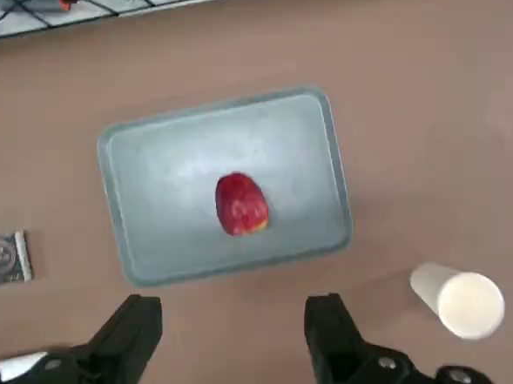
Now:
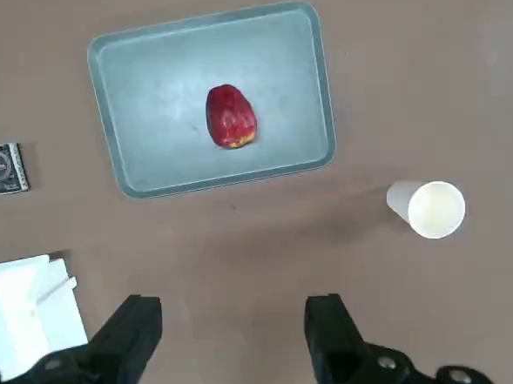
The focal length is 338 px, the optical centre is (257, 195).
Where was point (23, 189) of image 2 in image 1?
[27, 279]
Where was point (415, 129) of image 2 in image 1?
[436, 209]
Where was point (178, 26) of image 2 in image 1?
[188, 113]
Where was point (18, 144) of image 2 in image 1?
[25, 232]
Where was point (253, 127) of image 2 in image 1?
[265, 215]
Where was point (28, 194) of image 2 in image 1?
[31, 284]
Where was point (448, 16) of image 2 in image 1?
[461, 96]
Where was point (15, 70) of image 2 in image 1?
[26, 159]
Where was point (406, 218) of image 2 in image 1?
[435, 309]
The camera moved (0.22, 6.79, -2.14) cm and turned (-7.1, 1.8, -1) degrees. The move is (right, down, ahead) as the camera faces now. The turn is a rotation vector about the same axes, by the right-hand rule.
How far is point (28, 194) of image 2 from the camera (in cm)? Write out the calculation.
Same point in image 1: (31, 284)
Lens distortion: small
With the camera's turn undone = (31, 284) rotated by (7.1, -1.8, 1) degrees = (20, 238)
Parallax in y = 238 − 194 = 44 px
Pixels from centre = 238 − 195 = 43 px
Depth = (focal length × move down − pixels from centre × move ahead) / parallax = (338 × 6.79 − 43 × (-2.14)) / 44 = (2295.02 − (-92.02)) / 44 = 2387.04 / 44 = 54.3 cm
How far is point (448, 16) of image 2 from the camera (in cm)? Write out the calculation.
Same point in image 1: (461, 96)
Lens distortion: small
With the camera's turn undone = (461, 96) rotated by (7.1, -1.8, 1) degrees = (458, 55)
Parallax in y = 55 − 16 = 39 px
Pixels from centre = 55 − 195 = -140 px
Depth = (focal length × move down − pixels from centre × move ahead) / parallax = (338 × 6.79 − (-140) × (-2.14)) / 39 = (2295.02 − 299.6) / 39 = 1995.42 / 39 = 51.2 cm
